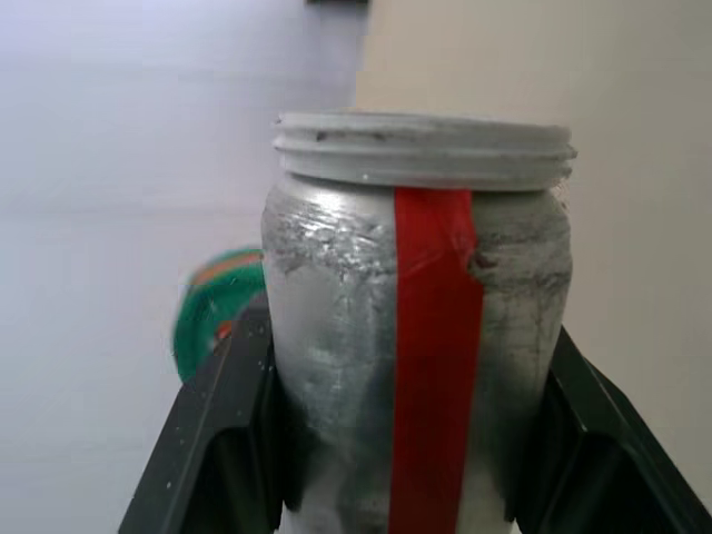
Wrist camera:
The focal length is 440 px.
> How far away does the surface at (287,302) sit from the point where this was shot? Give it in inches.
~2.4 in
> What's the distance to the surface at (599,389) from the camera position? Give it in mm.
~63 mm
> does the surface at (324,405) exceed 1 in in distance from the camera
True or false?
true
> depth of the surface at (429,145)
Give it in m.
~0.054 m
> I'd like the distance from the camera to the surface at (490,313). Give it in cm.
~5.5 cm
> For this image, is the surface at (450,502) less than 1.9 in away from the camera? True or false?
false
